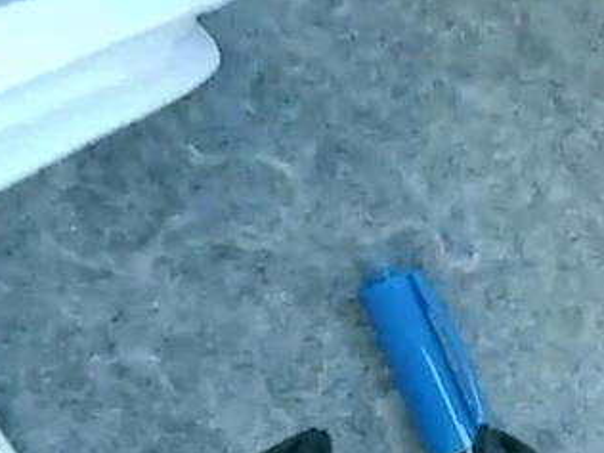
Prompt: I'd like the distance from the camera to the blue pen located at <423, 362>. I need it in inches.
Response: About 6.9 inches.

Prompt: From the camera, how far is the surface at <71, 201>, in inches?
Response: About 7.3 inches.

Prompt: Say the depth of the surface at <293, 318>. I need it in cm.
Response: About 18.4 centimeters.

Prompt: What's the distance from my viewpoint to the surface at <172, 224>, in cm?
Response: About 18.5 centimeters.

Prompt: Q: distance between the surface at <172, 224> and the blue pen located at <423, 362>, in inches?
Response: About 2.3 inches.

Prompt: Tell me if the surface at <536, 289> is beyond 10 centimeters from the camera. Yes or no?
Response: Yes.

